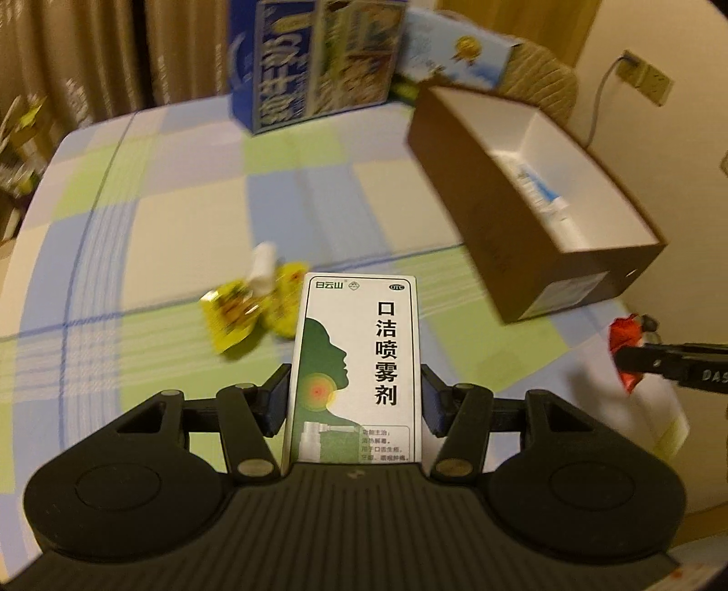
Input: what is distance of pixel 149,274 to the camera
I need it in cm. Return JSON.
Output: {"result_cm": 30.6}
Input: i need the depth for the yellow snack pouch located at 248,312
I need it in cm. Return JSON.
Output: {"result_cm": 28.1}
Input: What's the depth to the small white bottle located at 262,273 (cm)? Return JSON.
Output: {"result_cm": 29.3}
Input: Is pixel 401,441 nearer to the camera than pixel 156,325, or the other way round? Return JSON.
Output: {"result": "pixel 401,441"}
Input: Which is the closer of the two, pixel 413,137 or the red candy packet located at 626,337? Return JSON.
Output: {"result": "red candy packet located at 626,337"}
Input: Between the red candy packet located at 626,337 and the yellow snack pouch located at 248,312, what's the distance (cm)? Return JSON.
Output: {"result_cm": 31.3}
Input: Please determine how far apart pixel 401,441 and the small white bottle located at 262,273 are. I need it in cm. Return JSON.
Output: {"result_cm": 21.2}
